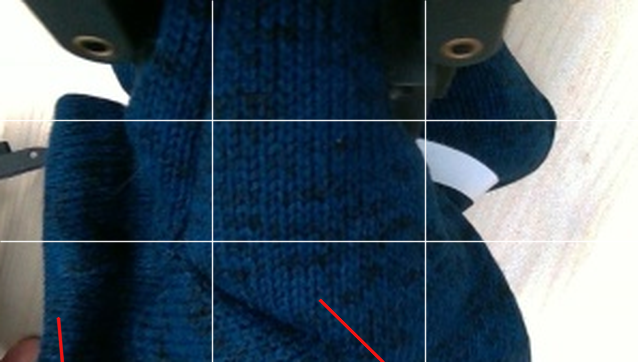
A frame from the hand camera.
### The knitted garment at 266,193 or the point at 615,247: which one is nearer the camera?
knitted garment at 266,193

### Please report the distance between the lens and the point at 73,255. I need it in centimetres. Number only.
9.6

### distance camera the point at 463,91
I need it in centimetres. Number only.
11.8

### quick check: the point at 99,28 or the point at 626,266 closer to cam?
point at 99,28

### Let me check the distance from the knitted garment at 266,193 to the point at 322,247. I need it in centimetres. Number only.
1.3

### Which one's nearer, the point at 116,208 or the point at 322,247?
point at 322,247

